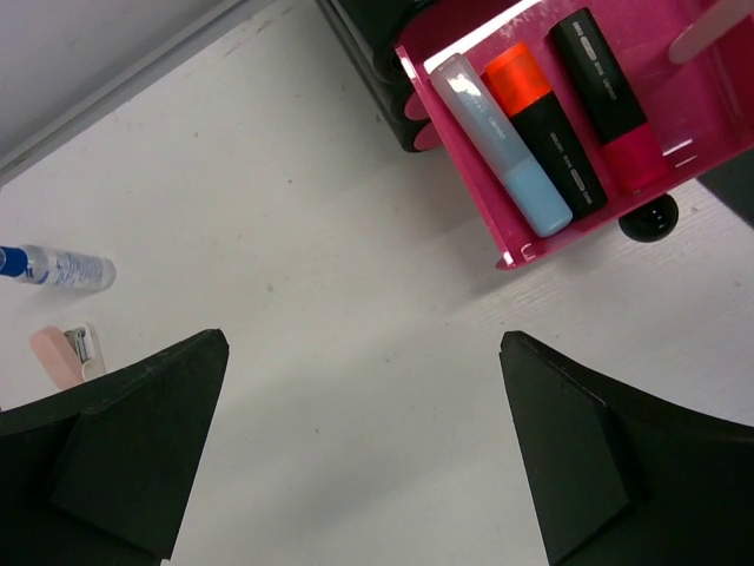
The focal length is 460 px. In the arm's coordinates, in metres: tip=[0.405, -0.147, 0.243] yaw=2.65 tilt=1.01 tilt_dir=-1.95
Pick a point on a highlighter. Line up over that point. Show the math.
Highlighter: at (456, 83)
Spot straight below the gripper: (426, 341)
Gap right in the image ≈ 0.033 m
Gap up in the image ≈ 0.140 m
Image right, in the arm's axes = (cos(yaw), sin(yaw)) = (cos(2.65), sin(2.65)) = (-0.882, 0.472)
Image up, in the arm's axes = (-sin(yaw), cos(yaw)) = (-0.472, -0.882)
Move = gap right * image right + gap up * image up = 0.033 * (-0.882, 0.472) + 0.140 * (-0.472, -0.882) = (-0.095, -0.108) m
New position = tip + move = (0.405, -0.147) + (-0.095, -0.108) = (0.310, -0.255) m
Distance to move = sqrt((-0.095)^2 + (-0.108)^2) = 0.144 m
Lined up before moving (within 0.02 m)? 0.144 >= 0.02, so no
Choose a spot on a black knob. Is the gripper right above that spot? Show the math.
Black knob: at (653, 221)
Spot straight below the gripper: (426, 341)
Gap right in the image ≈ 0.136 m
Gap up in the image ≈ 0.063 m
Image right, in the arm's axes = (cos(yaw), sin(yaw)) = (cos(2.65), sin(2.65)) = (-0.882, 0.472)
Image up, in the arm's axes = (-sin(yaw), cos(yaw)) = (-0.472, -0.882)
Move = gap right * image right + gap up * image up = 0.136 * (-0.882, 0.472) + 0.063 * (-0.472, -0.882) = (-0.150, 0.009) m
New position = tip + move = (0.405, -0.147) + (-0.150, 0.009) = (0.255, -0.138) m
Distance to move = sqrt((-0.150)^2 + 0.009^2) = 0.150 m
Lined up (within 0.02 m)? 0.150 >= 0.02, so no
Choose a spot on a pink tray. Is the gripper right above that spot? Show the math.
Pink tray: at (698, 103)
Spot straight below the gripper: (426, 341)
Gap right in the image ≈ 0.167 m
Gap up in the image ≈ 0.131 m
Image right, in the arm's axes = (cos(yaw), sin(yaw)) = (cos(2.65), sin(2.65)) = (-0.882, 0.472)
Image up, in the arm's axes = (-sin(yaw), cos(yaw)) = (-0.472, -0.882)
Move = gap right * image right + gap up * image up = 0.167 * (-0.882, 0.472) + 0.131 * (-0.472, -0.882) = (-0.209, -0.037) m
New position = tip + move = (0.405, -0.147) + (-0.209, -0.037) = (0.196, -0.184) m
Distance to move = sqrt((-0.209)^2 + (-0.037)^2) = 0.212 m
Lined up (within 0.02 m)? 0.212 >= 0.02, so no
